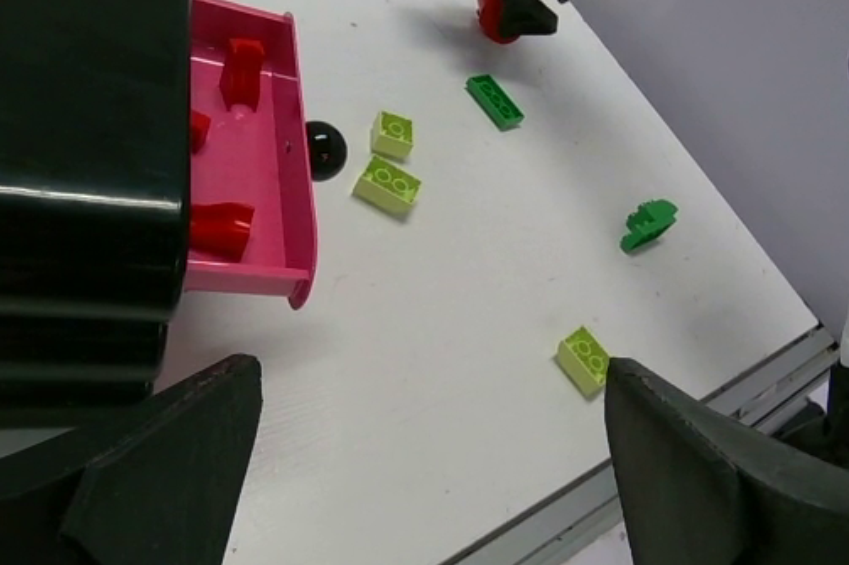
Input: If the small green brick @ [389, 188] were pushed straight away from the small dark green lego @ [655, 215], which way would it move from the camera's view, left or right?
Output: Left
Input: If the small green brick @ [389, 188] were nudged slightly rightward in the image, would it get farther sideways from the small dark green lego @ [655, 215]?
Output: No
